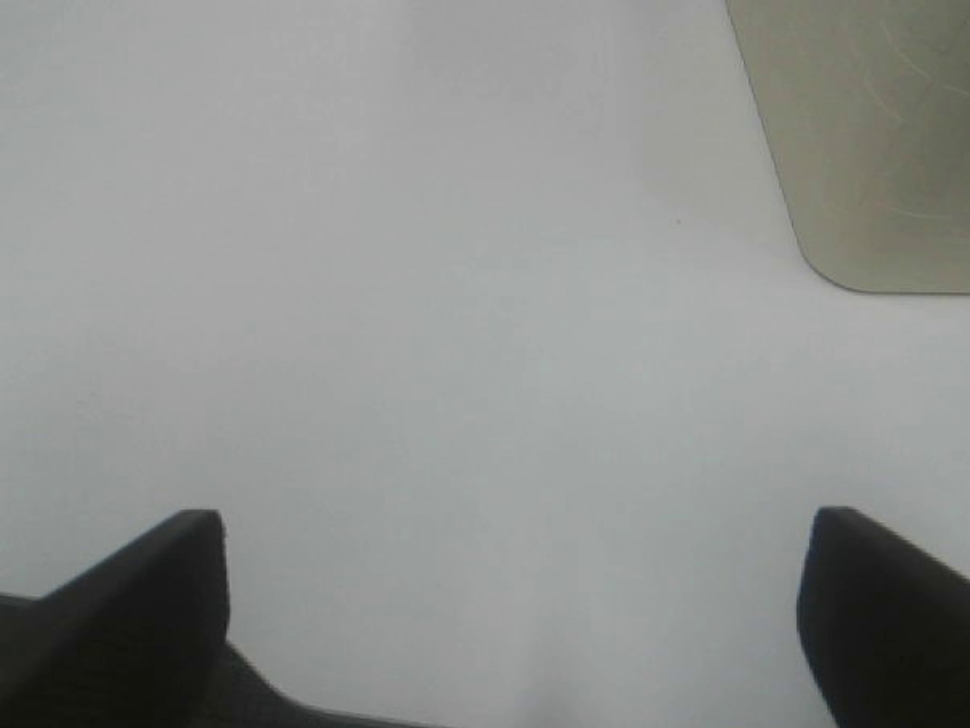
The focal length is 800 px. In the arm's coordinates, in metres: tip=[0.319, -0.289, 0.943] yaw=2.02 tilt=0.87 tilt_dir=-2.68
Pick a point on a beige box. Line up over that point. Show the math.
Beige box: pixel (893, 139)
Going straight down, the gripper lands at: (504, 711)
Error right in the picture ≈ 0.163 m
Error up in the picture ≈ 0.217 m
Picture right, in the arm's axes = (cos(yaw), sin(yaw)) = (cos(2.02), sin(2.02)) = (-0.434, 0.901)
Picture up, in the arm's axes = (-sin(yaw), cos(yaw)) = (-0.901, -0.434)
Move = error right × picture right + error up × picture up = 0.163 × (-0.434, 0.901) + 0.217 × (-0.901, -0.434) = (-0.266, 0.053) m
Goal = tip + move = (0.319, -0.289) + (-0.266, 0.053) = (0.053, -0.236) m
Distance to move = √((-0.266)² + 0.053²) = 0.271 m
Lined up to begin with (within 0.02 m)? 0.271 ≥ 0.02, so no
